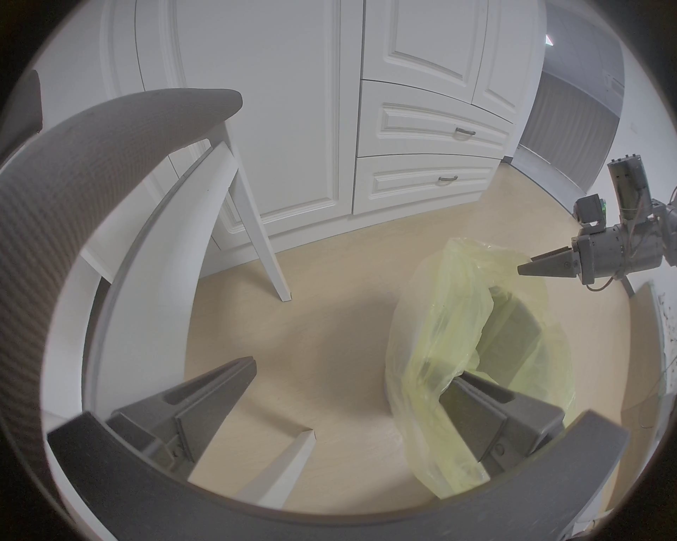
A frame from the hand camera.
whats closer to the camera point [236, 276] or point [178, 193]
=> Point [178, 193]
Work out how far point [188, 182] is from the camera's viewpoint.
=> 98 millimeters
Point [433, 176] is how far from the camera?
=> 554 millimeters
